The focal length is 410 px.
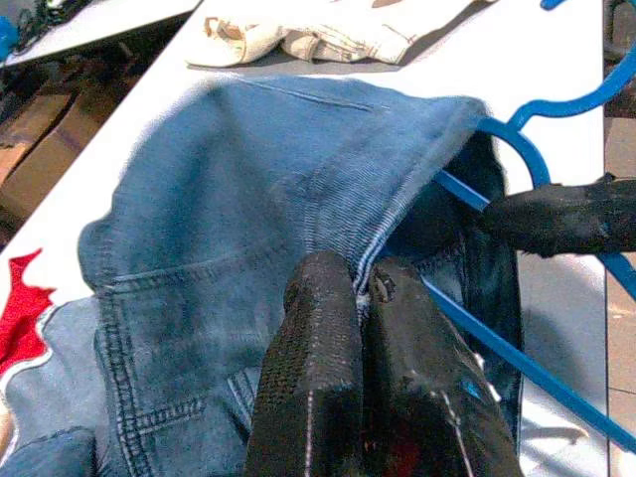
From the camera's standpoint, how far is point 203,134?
0.16 meters

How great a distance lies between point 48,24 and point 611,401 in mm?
1511

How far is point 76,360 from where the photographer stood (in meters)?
0.24

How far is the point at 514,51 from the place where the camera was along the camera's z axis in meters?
0.40

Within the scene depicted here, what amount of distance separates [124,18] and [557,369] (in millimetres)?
1116

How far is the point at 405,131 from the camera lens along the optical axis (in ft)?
0.43

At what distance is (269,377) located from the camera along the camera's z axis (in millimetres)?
63

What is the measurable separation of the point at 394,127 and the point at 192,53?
0.62m

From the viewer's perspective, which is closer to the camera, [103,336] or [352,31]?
[103,336]

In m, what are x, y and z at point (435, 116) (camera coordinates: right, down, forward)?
(0.039, -0.042, 0.136)

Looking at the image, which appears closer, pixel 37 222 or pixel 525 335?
pixel 525 335

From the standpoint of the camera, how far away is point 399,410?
5.7cm

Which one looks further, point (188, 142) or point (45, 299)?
point (45, 299)

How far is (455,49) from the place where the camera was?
43.7 cm

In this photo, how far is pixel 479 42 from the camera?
0.43m

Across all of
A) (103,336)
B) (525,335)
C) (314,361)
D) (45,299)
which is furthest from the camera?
(45,299)

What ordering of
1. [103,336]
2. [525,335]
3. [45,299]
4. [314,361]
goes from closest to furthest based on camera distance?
[314,361], [103,336], [525,335], [45,299]

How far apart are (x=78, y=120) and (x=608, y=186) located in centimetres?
138.8

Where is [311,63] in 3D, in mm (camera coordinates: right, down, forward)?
(-13, -231, 525)

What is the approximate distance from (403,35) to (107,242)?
401 millimetres

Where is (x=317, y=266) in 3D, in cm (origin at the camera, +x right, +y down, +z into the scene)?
(-0.1, 0.6, 8.5)

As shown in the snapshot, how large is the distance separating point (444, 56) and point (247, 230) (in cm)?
39.0

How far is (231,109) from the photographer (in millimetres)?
159
